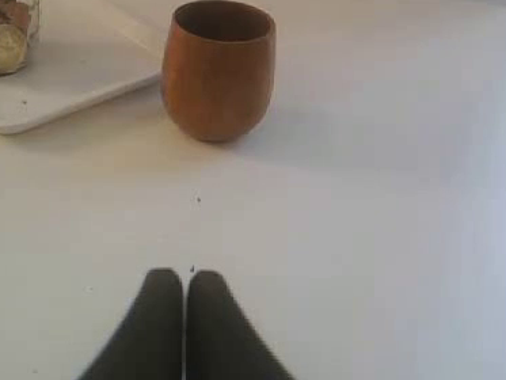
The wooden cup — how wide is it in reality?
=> Approx. 70 mm.
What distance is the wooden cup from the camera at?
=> Approx. 395 mm.
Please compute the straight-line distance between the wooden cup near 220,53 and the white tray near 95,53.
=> Approx. 172 mm.
